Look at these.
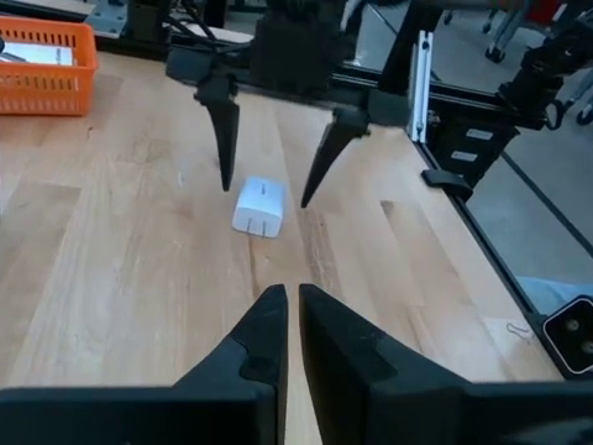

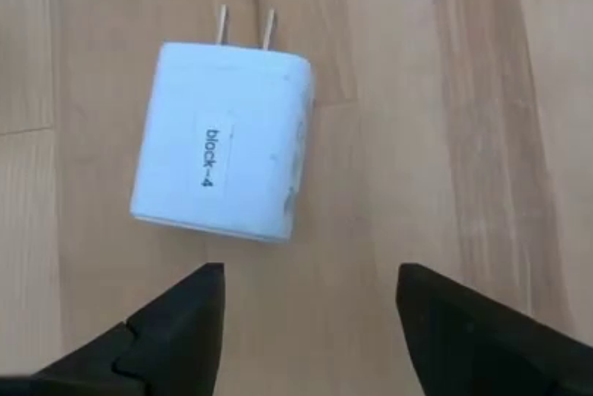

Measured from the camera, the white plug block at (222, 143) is 0.110 m away.
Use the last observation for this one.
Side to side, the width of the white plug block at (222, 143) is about 0.039 m.
